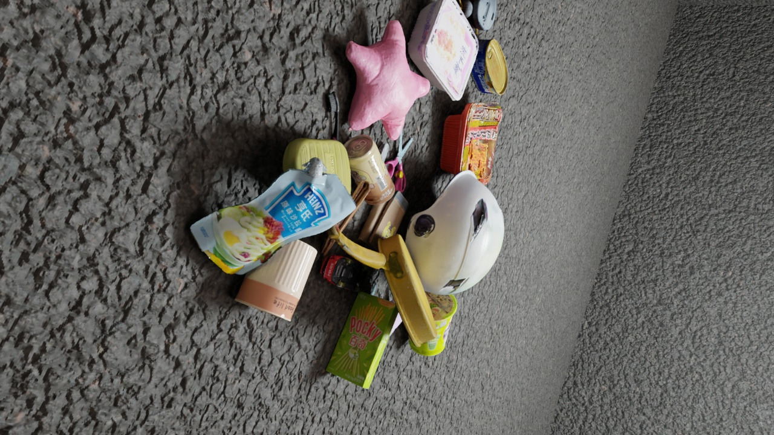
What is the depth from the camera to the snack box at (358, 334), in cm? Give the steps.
Opposite edges: (383, 299), (347, 380)
Actual size parallel to the image plane ~ 16.0 cm
Apparent size = sqrt((383 - 347)**2 + (380 - 299)**2) = 89 px
Focal length ~ 550 px
Depth = focal length * actual size / apparent size = 550 * 16.0 / 89 = 98.9 cm
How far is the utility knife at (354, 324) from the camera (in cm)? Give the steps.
Opposite edges: (367, 294), (340, 376)
Actual size parallel to the image plane ~ 16.2 cm
Apparent size = sqrt((367 - 340)**2 + (376 - 294)**2) = 86 px
Depth = focal length * actual size / apparent size = 550 * 16.2 / 86 = 103.6 cm
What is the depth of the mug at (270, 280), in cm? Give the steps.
Opposite edges: (297, 240), (266, 312)
Actual size parallel to the image plane ~ 11.2 cm
Apparent size = sqrt((297 - 266)**2 + (312 - 240)**2) = 78 px
Depth = focal length * actual size / apparent size = 550 * 11.2 / 78 = 79.0 cm
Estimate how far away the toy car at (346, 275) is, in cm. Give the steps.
Opposite edges: (320, 270), (367, 286)
Actual size parallel to the image plane ~ 8.5 cm
Apparent size = sqrt((367 - 320)**2 + (286 - 270)**2) = 50 px
Depth = focal length * actual size / apparent size = 550 * 8.5 / 50 = 93.5 cm
